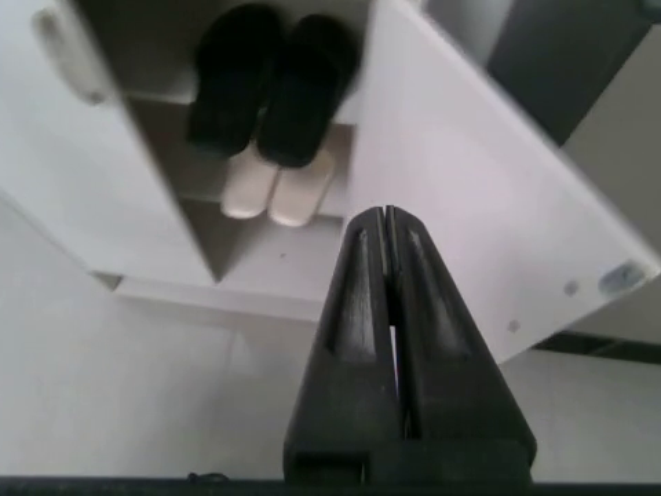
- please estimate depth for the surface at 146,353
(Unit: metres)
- ~1.061 m
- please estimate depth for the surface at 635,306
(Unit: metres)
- ~0.752 m
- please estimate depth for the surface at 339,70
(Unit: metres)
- ~0.534 m
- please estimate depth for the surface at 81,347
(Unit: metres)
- ~1.068 m
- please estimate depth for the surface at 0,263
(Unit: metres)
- ~1.159 m
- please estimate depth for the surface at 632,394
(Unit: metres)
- ~1.038 m
